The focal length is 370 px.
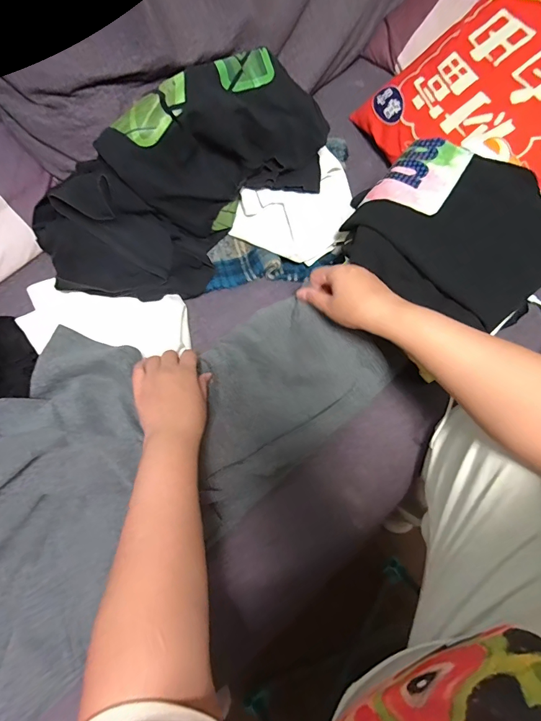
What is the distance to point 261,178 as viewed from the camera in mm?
588

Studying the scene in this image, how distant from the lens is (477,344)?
14.36 inches

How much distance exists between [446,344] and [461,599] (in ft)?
0.88

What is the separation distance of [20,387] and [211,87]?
0.47m

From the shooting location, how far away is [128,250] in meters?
0.54

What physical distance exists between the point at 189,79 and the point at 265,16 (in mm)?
255

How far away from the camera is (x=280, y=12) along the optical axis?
0.61 metres

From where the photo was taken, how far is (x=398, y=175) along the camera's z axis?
0.51 metres

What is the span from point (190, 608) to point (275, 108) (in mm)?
630

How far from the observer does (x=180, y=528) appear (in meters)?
0.32

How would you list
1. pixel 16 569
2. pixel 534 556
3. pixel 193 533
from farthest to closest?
pixel 16 569 > pixel 534 556 > pixel 193 533

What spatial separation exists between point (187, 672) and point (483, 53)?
2.776 ft

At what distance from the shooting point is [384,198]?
0.49 metres

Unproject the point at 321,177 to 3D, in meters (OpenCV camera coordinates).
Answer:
(0.082, -0.295, 0.596)

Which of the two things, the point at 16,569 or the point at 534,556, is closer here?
the point at 534,556

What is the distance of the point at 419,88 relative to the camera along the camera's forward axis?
0.61 meters

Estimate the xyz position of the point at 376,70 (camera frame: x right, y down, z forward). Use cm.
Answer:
(20.9, -57.3, 73.0)

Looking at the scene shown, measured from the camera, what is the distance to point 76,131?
1.743 ft

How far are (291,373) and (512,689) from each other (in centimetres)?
38.3

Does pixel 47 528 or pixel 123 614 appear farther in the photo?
pixel 47 528

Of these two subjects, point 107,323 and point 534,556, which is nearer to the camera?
point 534,556

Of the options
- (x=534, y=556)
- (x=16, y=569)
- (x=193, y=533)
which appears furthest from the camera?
(x=16, y=569)

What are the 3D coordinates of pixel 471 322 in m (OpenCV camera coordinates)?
(0.244, -0.046, 0.450)
